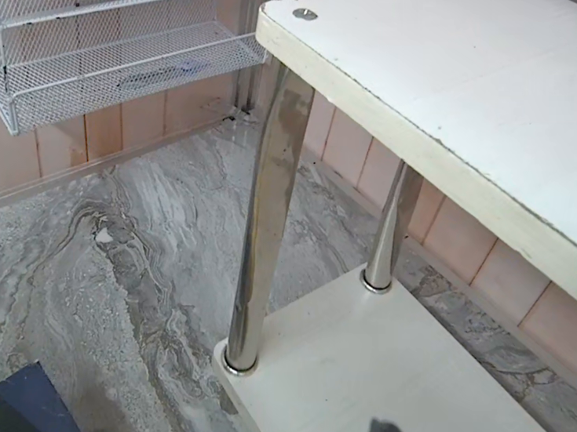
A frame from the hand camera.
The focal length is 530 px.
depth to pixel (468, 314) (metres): 0.610
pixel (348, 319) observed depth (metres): 0.493
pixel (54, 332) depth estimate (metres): 0.497
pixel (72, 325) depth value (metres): 0.504
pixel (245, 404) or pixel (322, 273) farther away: pixel (322, 273)
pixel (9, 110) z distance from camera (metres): 0.460
